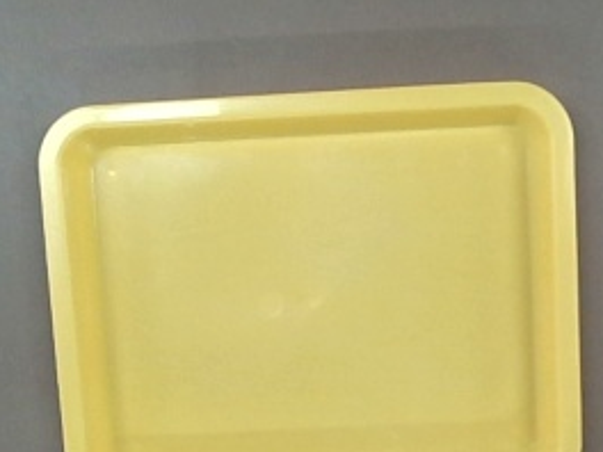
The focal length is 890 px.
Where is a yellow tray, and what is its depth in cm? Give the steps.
Position in the image: (311, 297)
Edges: (54, 312), (579, 289)
Size in pixels = √((579 - 54)² + (312 - 289)²) = 526 px
Real size ≈ 33.3 cm
Distance from the camera = focal length × real size / size in pixels = 890 × 33.3 / 526 = 56.3 cm
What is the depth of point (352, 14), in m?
0.564
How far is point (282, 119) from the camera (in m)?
0.550
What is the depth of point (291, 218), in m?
0.580
